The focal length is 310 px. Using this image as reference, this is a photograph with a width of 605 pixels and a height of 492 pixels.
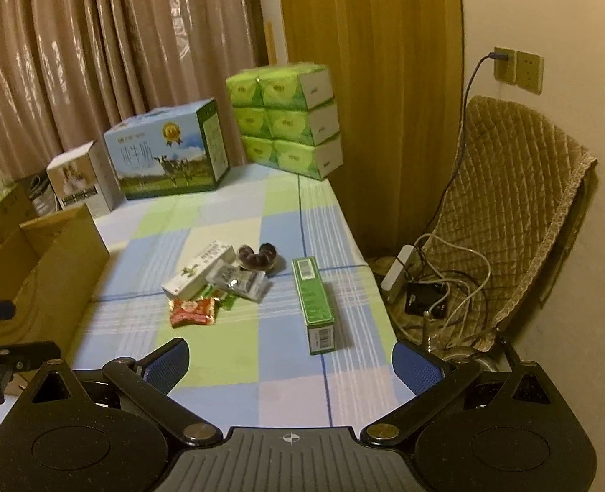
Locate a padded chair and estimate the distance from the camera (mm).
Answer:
[509,211], 604 mm

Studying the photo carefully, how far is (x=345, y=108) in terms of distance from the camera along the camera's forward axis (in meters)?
0.77

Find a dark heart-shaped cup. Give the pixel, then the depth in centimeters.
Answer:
(257, 256), 45.6 centimeters

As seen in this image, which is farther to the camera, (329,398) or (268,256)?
(268,256)

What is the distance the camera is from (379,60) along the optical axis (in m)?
0.70

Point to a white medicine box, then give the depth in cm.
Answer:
[198, 272], 45.6 cm

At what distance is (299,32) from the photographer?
2.088 ft

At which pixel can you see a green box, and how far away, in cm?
[315, 306], 34.3 cm

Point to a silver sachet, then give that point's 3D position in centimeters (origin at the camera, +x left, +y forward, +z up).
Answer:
[240,283], at (8.9, 43.9, -5.4)

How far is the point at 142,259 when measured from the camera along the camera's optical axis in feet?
1.78

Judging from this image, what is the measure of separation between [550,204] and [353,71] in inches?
21.93

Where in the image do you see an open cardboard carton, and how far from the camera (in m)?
(41,270), 0.341 m

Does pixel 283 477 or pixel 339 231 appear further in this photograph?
pixel 339 231

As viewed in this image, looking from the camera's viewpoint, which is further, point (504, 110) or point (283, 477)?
point (504, 110)

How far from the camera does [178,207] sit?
2.244ft

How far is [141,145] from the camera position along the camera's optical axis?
655mm

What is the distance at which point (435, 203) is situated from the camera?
99.6 centimetres

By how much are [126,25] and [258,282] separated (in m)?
1.57

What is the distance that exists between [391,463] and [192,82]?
1635 millimetres

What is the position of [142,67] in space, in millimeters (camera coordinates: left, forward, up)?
(790, 1243, 921)

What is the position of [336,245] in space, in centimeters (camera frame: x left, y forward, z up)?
(-5.7, 51.6, 0.1)

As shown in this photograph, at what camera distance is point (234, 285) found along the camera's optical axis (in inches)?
17.28

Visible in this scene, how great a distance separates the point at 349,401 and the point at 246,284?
21.8cm
